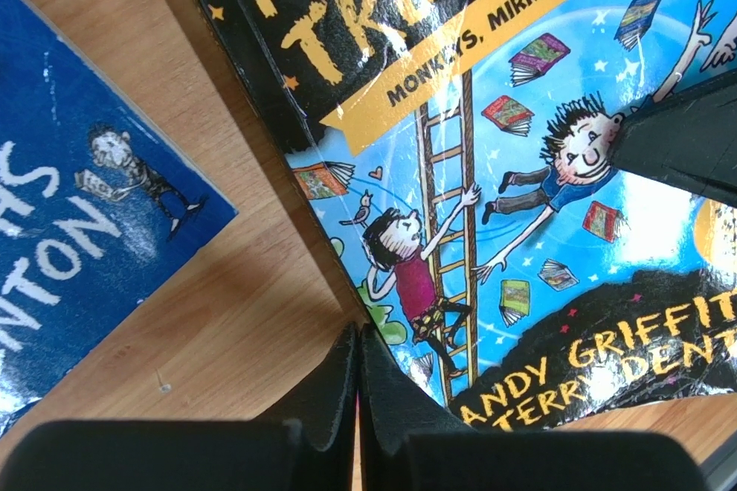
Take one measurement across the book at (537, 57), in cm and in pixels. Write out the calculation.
True span: about 1.4 cm
Edge pixels: (511, 79), (559, 40)
Span in the image = sqrt((559 - 511)^2 + (79 - 40)^2) = 62 px
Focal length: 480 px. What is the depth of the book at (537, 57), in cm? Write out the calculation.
Distance from the camera = focal length * true span / span in the image = 480 * 1.4 / 62 = 10.8 cm
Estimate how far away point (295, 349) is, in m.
0.15
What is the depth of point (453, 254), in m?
0.13
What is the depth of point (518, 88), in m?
0.12
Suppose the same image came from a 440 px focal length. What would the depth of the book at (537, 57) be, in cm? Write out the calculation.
Distance from the camera = focal length * true span / span in the image = 440 * 1.4 / 62 = 9.9 cm
